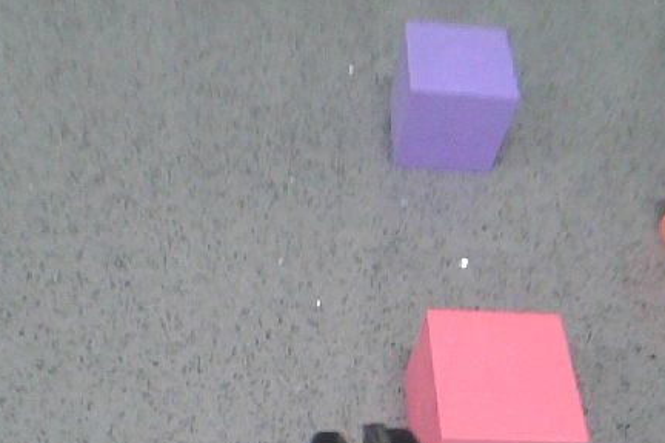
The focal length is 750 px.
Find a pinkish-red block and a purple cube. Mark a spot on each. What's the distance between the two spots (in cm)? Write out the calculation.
Pinkish-red block: at (493, 397), depth ≈ 30.5 cm
Purple cube: at (456, 88), depth ≈ 41.0 cm
Gap in the image plane ≈ 15.5 cm
Depth gap = 41.0 - 30.5 = 10.5 cm
Total distance = √(gap in the image plane² + depth gap²) = √(15.5² + 10.5²) = 18.7 cm
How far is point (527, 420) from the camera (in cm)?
30.0
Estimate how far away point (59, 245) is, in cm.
39.2
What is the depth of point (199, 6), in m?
0.51
